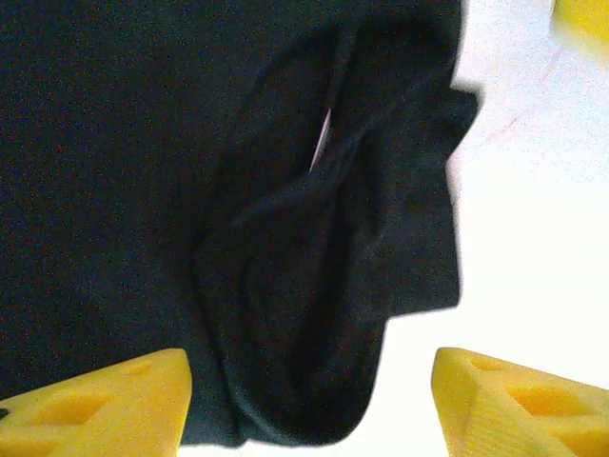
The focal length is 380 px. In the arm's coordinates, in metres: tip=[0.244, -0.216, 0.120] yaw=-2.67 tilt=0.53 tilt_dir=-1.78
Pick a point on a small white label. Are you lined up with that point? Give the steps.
Small white label: at (324, 135)
Going straight down, the gripper lands at: (241, 290)
Error right in the picture ≈ 0.034 m
Error up in the picture ≈ 0.073 m
Picture right, in the arm's axes = (cos(yaw), sin(yaw)) = (cos(-2.67), sin(-2.67)) = (-0.891, -0.454)
Picture up, in the arm's axes = (-sin(yaw), cos(yaw)) = (0.454, -0.891)
Move = error right × picture right + error up × picture up = 0.034 × (-0.891, -0.454) + 0.073 × (0.454, -0.891) = (0.003, -0.080) m
New position = tip + move = (0.244, -0.216) + (0.003, -0.080) = (0.247, -0.296) m
Distance to move = √(0.003² + (-0.080)²) = 0.080 m
Lined up (within 0.02 m)? 0.080 ≥ 0.02, so no
